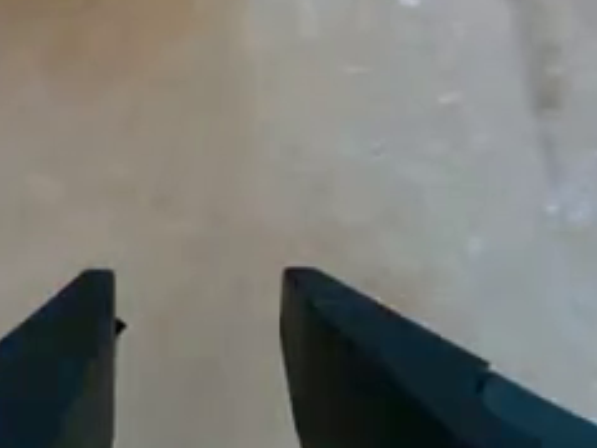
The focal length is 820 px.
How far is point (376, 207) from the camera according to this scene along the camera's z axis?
6.19 inches

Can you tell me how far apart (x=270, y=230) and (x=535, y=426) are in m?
0.089

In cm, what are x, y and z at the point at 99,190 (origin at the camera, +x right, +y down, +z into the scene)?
(-3.8, -0.6, 15.3)

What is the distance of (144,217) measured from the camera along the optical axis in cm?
15.3

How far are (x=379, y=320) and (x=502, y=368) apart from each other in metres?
0.071

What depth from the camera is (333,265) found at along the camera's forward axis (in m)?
0.155

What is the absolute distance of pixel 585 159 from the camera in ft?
0.530

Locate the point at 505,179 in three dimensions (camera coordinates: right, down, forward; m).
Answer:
(0.036, -0.008, 0.160)

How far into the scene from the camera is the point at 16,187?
5.95 inches

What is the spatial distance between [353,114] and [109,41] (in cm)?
4.9

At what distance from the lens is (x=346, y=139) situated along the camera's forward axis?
0.518 feet

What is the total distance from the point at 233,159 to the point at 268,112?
11mm

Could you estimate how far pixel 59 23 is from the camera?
15.5cm

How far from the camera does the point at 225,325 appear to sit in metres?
0.152

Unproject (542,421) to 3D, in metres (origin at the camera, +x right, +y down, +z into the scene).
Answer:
(0.019, 0.016, 0.072)

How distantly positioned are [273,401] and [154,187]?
0.070m

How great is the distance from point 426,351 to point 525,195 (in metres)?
0.082

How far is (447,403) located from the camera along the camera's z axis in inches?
2.91
